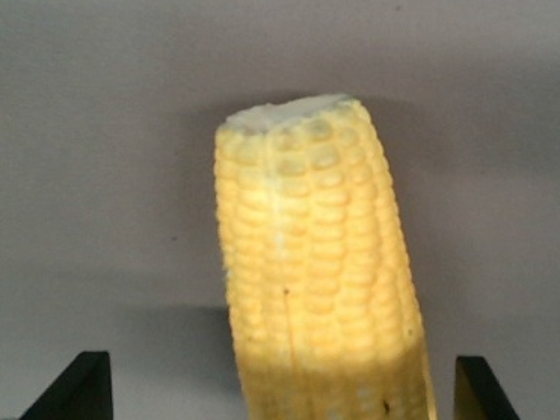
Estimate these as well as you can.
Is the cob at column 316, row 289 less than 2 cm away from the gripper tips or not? no
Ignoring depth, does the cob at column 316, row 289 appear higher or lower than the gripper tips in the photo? higher
